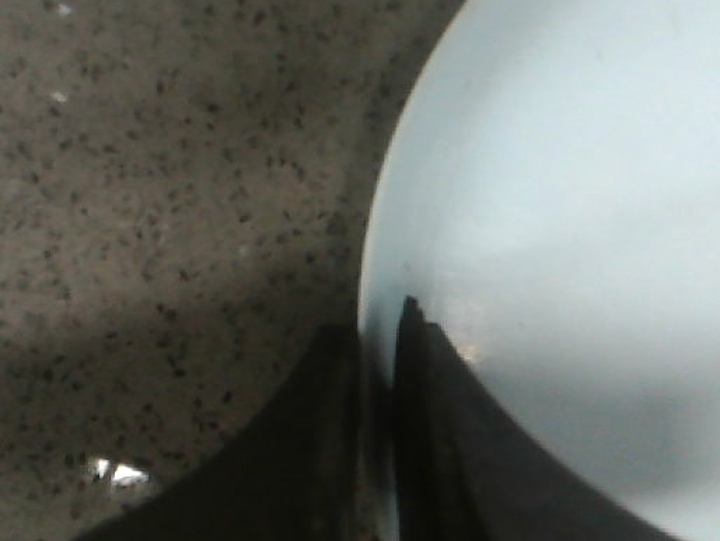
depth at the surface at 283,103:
0.130m
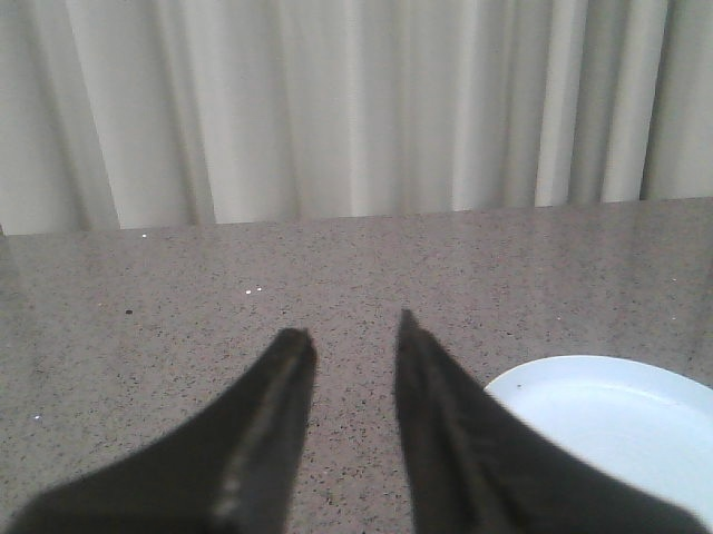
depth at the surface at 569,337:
0.461m
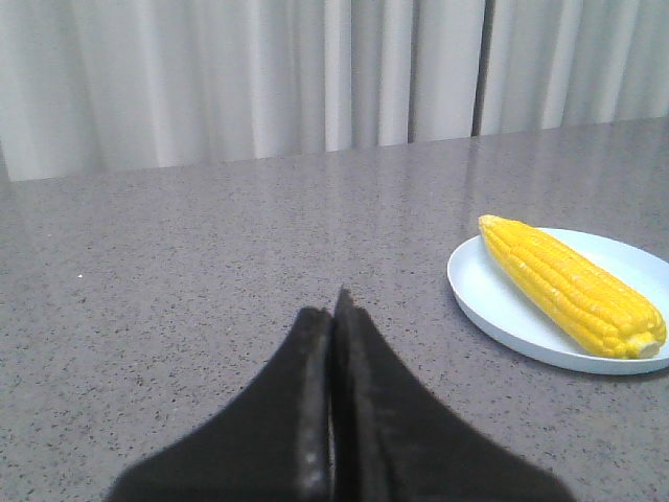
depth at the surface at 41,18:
0.615m
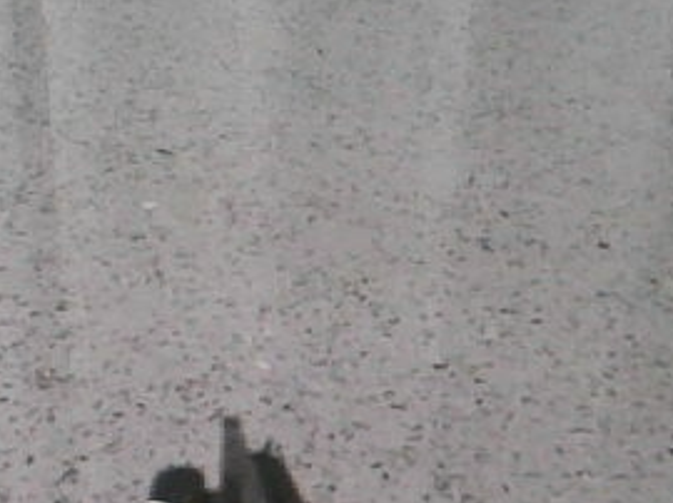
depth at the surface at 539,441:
0.250m
